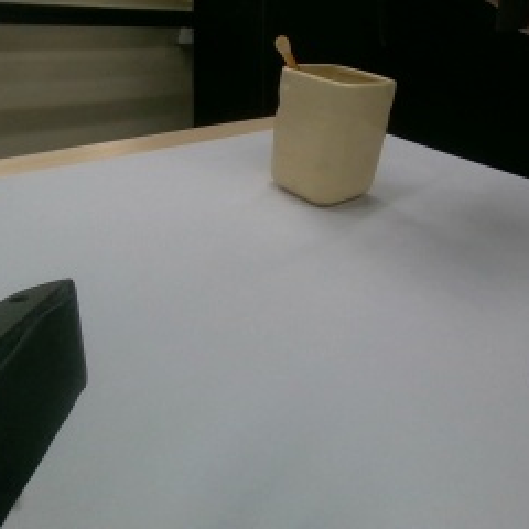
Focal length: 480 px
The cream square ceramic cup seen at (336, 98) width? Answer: Approx. 9.5 cm.
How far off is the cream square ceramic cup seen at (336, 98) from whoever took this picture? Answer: Approx. 38.4 cm.
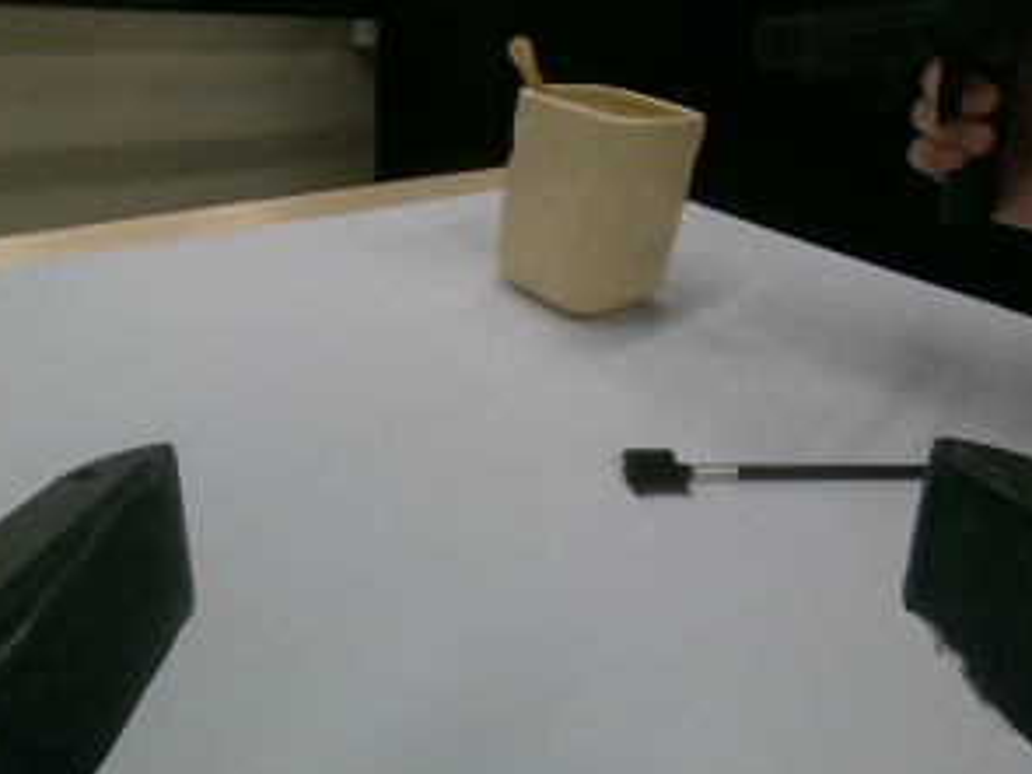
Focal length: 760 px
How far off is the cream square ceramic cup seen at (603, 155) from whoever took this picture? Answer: Approx. 37.6 cm.
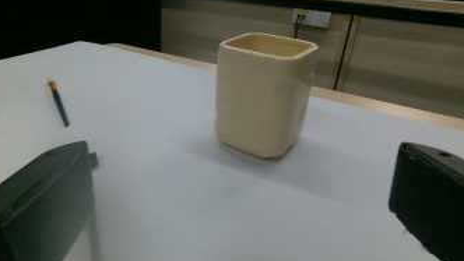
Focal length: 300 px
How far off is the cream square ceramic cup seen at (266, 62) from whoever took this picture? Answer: Approx. 26.3 cm.
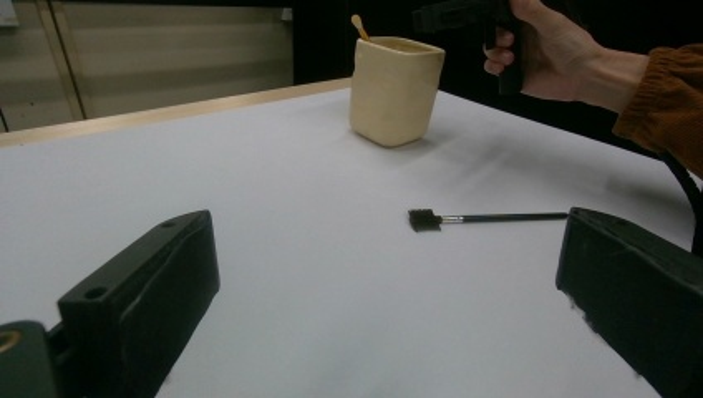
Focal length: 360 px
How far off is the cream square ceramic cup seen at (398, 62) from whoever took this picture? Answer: Approx. 37.2 cm.
